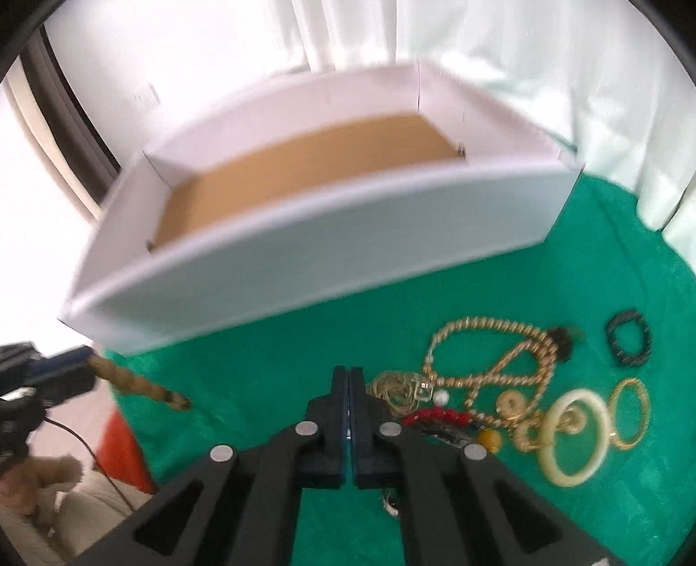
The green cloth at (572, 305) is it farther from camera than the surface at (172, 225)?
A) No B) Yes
A)
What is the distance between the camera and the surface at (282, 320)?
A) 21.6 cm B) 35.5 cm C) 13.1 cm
A)
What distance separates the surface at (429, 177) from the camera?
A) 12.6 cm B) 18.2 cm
A)
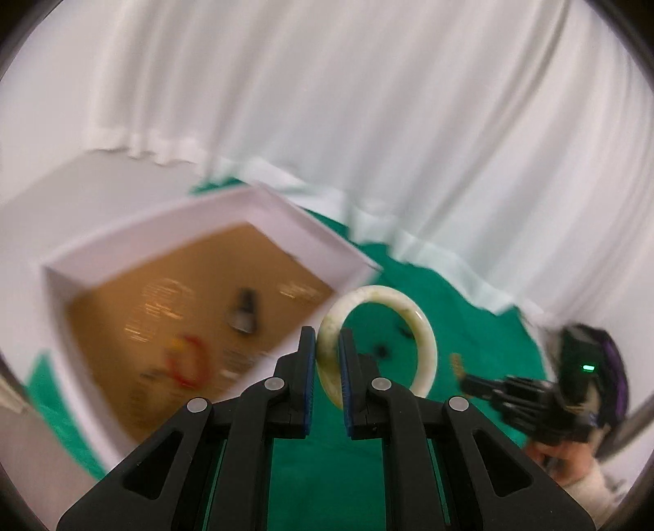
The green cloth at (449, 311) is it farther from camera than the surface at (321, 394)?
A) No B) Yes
B)
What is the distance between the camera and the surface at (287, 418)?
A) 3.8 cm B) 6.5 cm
B)
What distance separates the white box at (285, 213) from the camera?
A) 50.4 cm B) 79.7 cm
A)
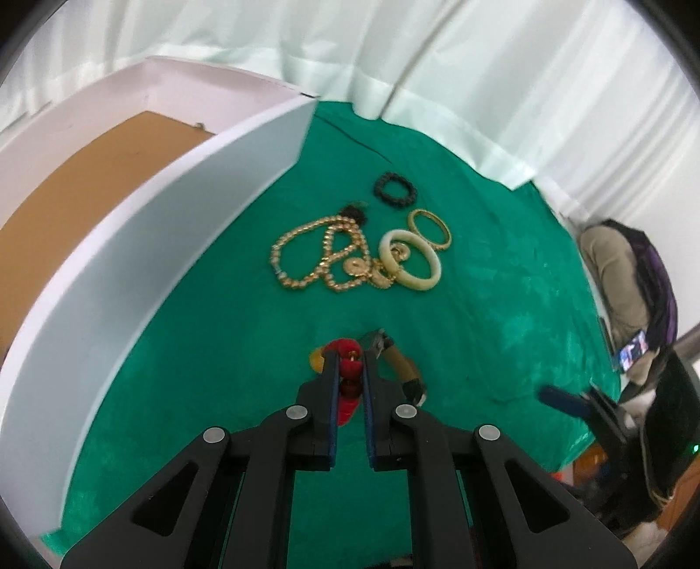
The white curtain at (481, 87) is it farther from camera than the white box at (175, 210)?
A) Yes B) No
A)
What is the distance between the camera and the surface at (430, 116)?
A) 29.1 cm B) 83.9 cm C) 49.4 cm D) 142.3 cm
C)
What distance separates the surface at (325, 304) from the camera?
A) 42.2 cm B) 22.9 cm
B)
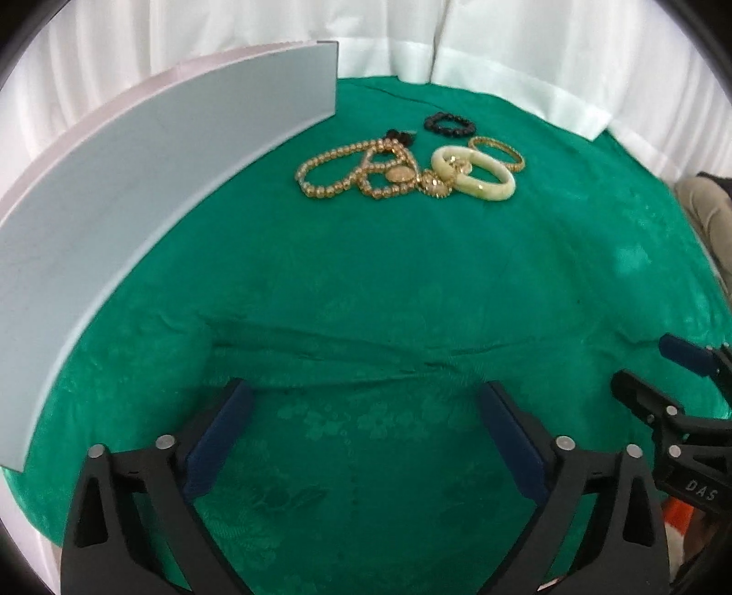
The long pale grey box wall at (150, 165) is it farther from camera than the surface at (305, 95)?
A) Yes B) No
B)
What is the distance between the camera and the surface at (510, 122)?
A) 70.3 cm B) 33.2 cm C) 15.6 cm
B)
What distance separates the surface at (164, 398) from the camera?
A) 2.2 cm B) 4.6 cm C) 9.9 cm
C)
